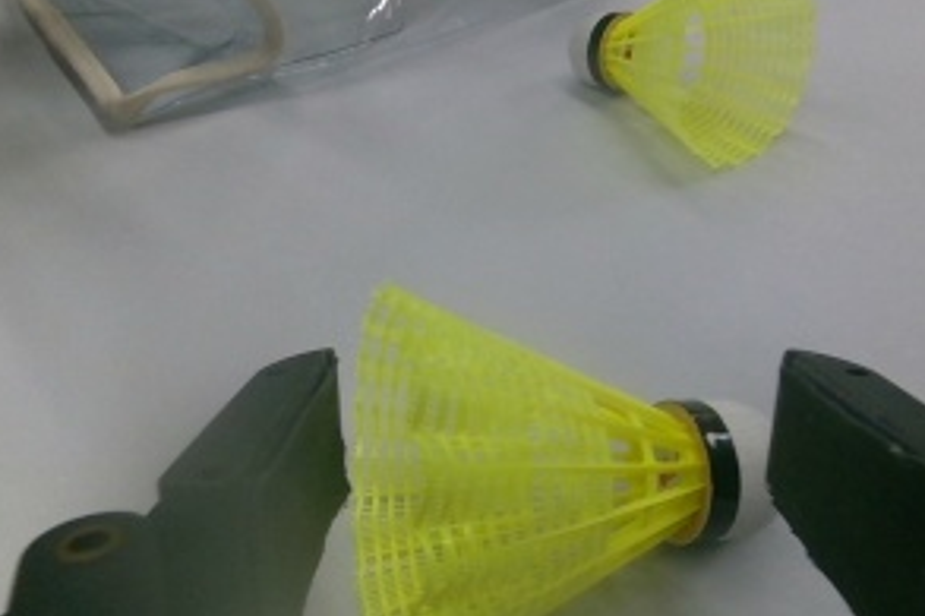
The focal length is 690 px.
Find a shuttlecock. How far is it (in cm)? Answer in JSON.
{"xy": [705, 55], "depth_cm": 24.0}
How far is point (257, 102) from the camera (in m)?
0.262
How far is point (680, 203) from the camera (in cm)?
21.1
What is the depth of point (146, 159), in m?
0.238
